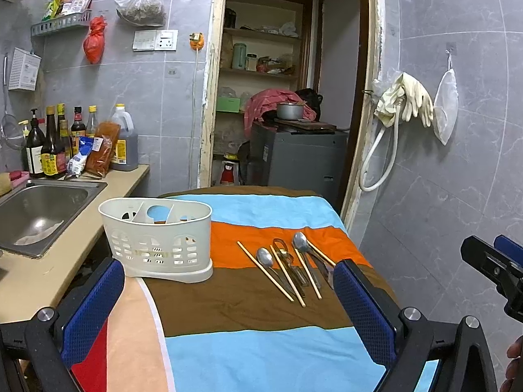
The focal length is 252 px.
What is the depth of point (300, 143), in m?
1.373
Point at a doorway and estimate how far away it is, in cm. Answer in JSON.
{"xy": [290, 68], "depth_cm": 208.4}
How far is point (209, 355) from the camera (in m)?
0.269
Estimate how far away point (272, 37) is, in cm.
196.3
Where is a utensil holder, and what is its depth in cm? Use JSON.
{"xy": [156, 246], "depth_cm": 36.8}
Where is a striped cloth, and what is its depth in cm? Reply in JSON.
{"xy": [253, 375], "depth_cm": 24.2}
